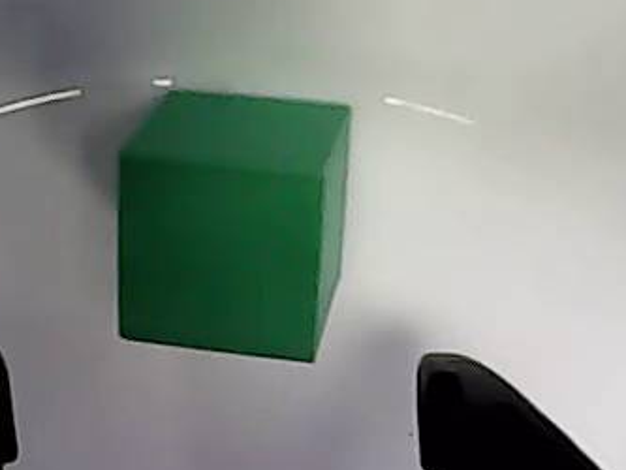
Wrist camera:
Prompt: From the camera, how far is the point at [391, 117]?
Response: 10.7 cm

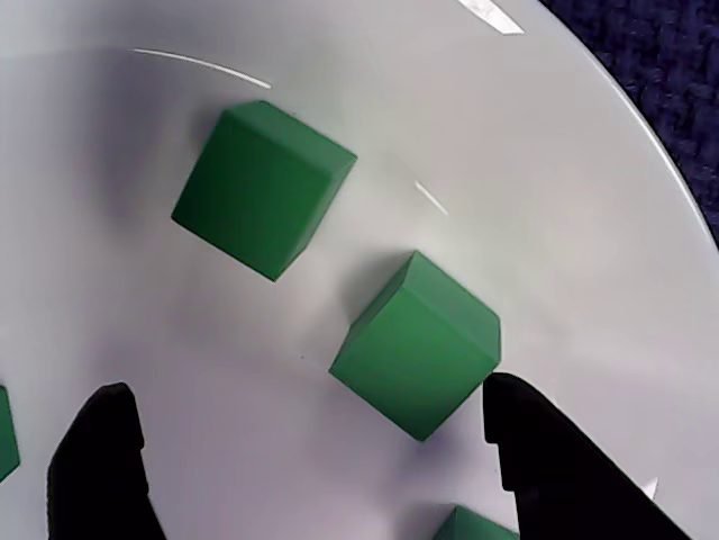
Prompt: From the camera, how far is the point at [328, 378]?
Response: 11.9 cm

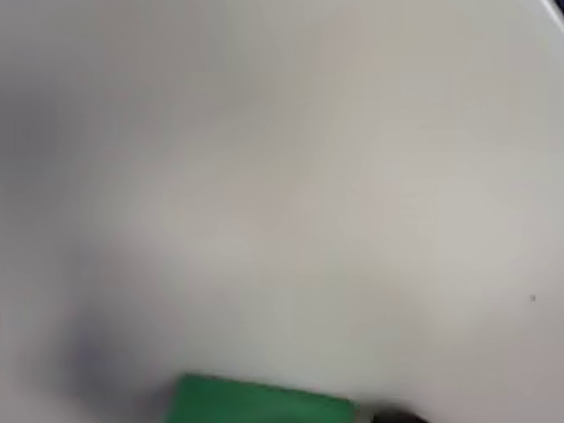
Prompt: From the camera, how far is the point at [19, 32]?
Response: 10.4 cm

